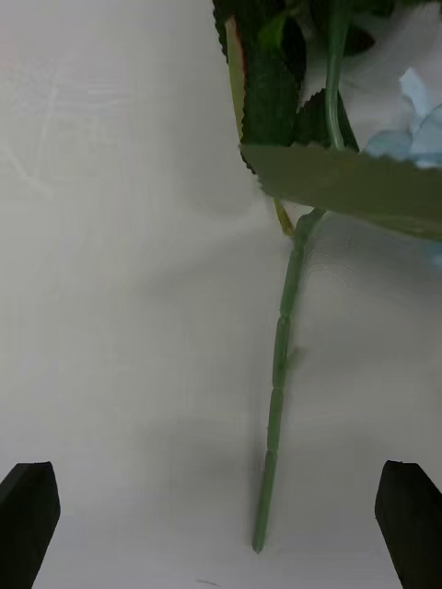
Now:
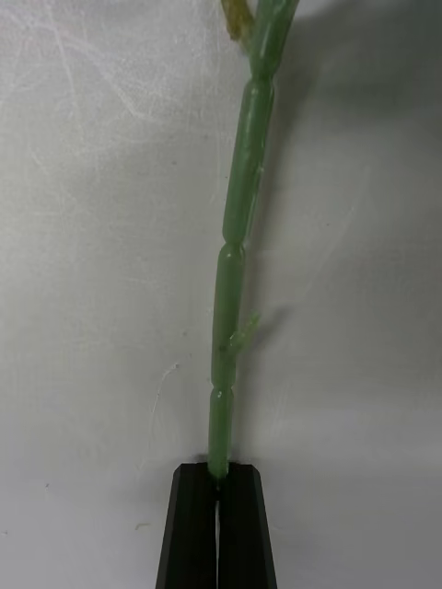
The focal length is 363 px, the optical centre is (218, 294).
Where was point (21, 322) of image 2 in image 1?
[119, 348]
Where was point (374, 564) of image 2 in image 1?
[312, 505]
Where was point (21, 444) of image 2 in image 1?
[99, 428]
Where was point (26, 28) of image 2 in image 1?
[157, 206]
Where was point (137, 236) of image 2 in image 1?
[196, 304]
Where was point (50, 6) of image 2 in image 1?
[171, 200]
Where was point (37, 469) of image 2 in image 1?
[105, 447]
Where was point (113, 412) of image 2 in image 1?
[165, 405]
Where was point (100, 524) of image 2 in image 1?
[141, 487]
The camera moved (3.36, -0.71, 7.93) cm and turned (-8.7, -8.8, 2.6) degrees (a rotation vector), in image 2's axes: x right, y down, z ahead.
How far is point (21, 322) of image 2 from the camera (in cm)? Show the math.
Match in image 1: (119, 348)
Lens distortion: small
With the camera's turn undone = (119, 348) rotated by (8.7, 8.8, -2.6) degrees = (179, 295)
Parallax in x = 179 − 21 = 158 px
Pixels from centre = 179 − 218 = -39 px
Depth = (focal length × move right − pixels from centre × move ahead) ÷ parallax = (363 × 3.36 − (-39) × 7.93) ÷ 158 = (1219.68 − (-309.27)) ÷ 158 = 1528.95 ÷ 158 = 9.7 cm
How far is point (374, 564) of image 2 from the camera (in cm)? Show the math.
Match in image 1: (312, 505)
Lens distortion: too large to triangulate
Depth ≈ 11.4 cm
